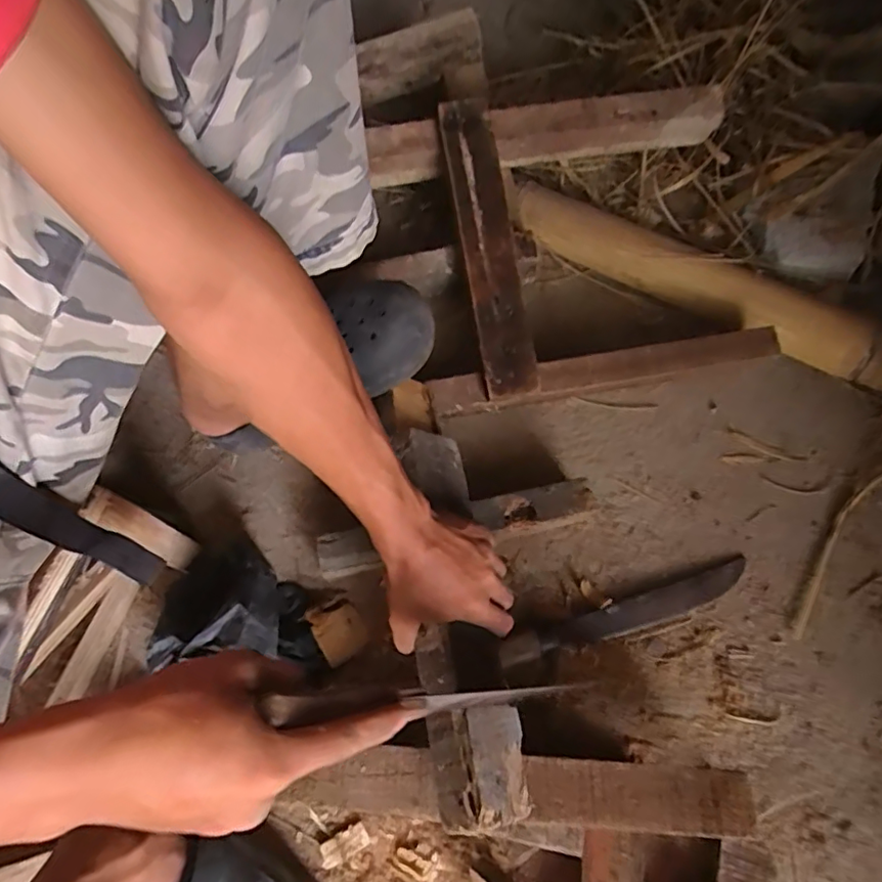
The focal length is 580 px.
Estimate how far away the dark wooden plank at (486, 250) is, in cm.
67.0
